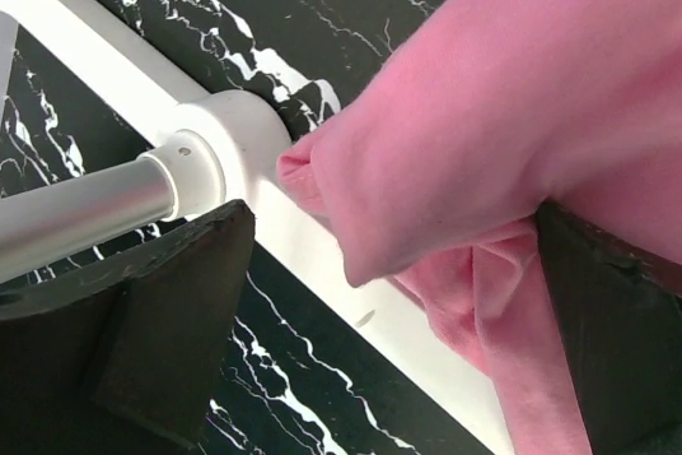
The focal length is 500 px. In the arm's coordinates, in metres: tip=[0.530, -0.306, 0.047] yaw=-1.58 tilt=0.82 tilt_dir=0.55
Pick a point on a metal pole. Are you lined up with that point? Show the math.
Metal pole: at (43, 224)
Where the gripper would land, going straight down: (439, 195)
Gap right in the picture ≈ -0.089 m
Gap up in the picture ≈ -0.002 m
Picture right, in the arm's axes = (cos(yaw), sin(yaw)) = (cos(-1.58), sin(-1.58)) = (-0.009, -1.000)
Picture up, in the arm's axes = (-sin(yaw), cos(yaw)) = (1.000, -0.009)
Move = gap right × picture right + gap up × picture up = -0.089 × (-0.009, -1.000) + (-0.002) × (1.000, -0.009) = (-0.001, 0.089) m
Goal = tip + move = (0.530, -0.306) + (-0.001, 0.089) = (0.529, -0.217) m
Length of the move = √((-0.001)² + 0.089²) = 0.089 m
Lined up (within 0.02 m)? 0.089 ≥ 0.02, so no
